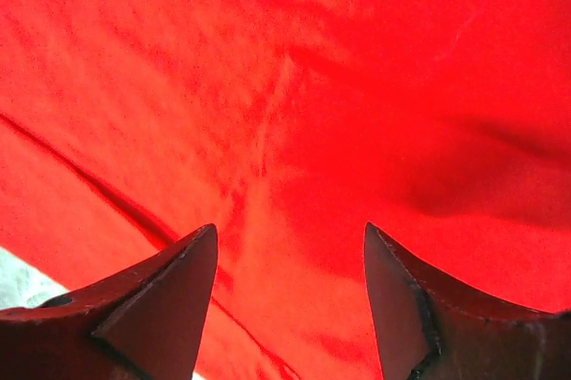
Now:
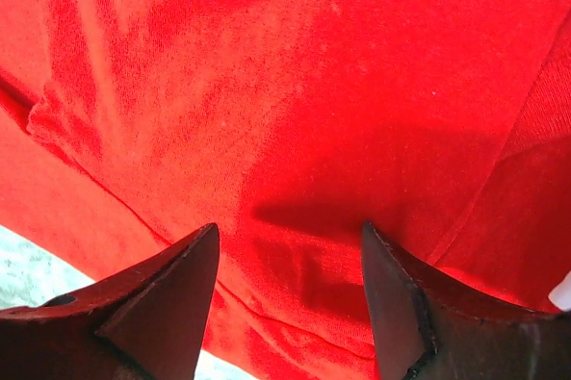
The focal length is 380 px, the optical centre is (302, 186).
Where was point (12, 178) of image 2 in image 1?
hidden
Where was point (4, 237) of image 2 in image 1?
hidden
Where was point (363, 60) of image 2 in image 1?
hidden
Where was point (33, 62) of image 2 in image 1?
hidden
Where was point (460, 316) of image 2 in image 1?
on the gripper
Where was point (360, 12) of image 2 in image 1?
hidden
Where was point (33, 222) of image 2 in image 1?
hidden
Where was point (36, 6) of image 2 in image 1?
hidden
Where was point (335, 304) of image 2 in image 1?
out of view
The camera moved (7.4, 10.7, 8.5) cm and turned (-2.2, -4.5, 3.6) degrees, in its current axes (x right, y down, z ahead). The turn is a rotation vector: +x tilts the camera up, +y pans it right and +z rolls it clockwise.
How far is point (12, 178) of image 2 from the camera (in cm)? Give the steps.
Same point in image 1: hidden, so can't triangulate
Depth ~ 20.6 cm
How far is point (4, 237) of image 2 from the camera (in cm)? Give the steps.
Same point in image 1: hidden, so can't triangulate
Depth ~ 24.9 cm
